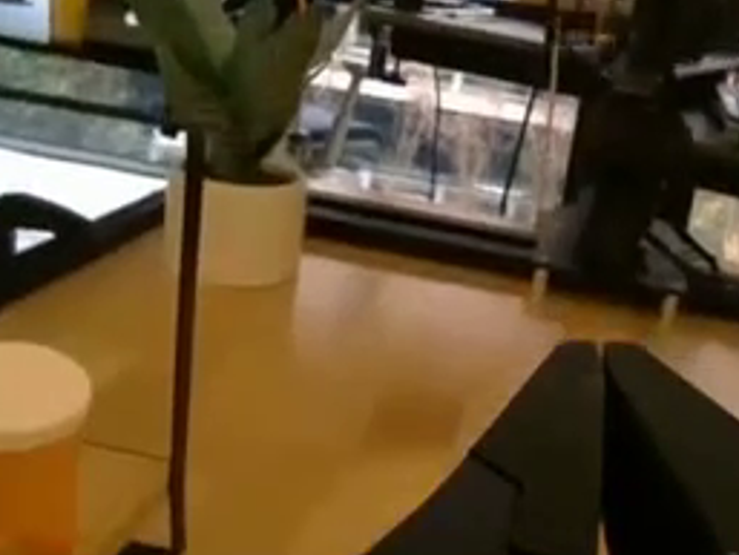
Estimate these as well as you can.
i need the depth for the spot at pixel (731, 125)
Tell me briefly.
The camera is 1128 millimetres from the spot at pixel (731, 125).
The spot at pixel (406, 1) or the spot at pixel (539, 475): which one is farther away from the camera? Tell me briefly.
The spot at pixel (406, 1), I'd say.
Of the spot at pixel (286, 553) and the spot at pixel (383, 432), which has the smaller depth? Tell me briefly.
The nearer one is the spot at pixel (286, 553).
